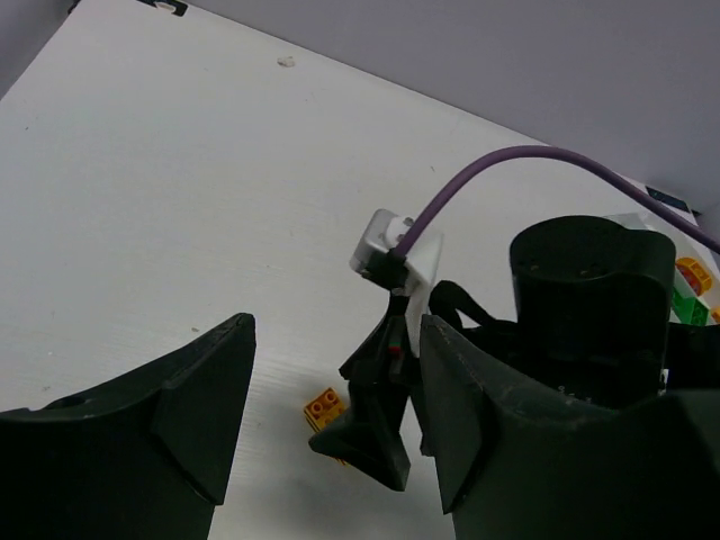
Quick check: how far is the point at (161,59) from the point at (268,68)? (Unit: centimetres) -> 14.2 centimetres
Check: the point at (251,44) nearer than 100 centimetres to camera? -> yes
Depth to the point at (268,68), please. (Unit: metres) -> 0.623 metres
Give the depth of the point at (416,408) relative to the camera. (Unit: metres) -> 0.267 metres
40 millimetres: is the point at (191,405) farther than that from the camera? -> yes
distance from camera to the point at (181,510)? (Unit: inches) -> 3.5 inches
